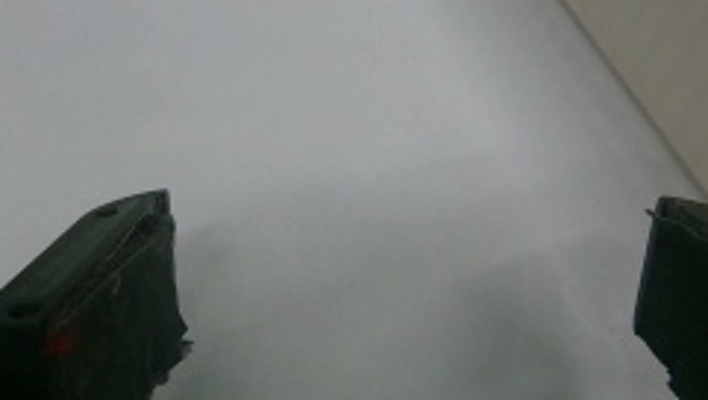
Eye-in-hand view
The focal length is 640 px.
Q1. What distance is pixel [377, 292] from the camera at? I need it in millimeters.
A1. 121 millimeters.

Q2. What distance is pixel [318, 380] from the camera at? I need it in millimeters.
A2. 112 millimeters.

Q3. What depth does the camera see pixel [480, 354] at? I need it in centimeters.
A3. 11.5 centimeters.

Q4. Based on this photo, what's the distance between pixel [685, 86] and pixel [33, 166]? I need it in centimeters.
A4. 16.7 centimeters.

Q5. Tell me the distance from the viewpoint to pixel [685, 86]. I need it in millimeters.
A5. 176 millimeters.

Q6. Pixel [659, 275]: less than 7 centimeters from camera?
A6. No.

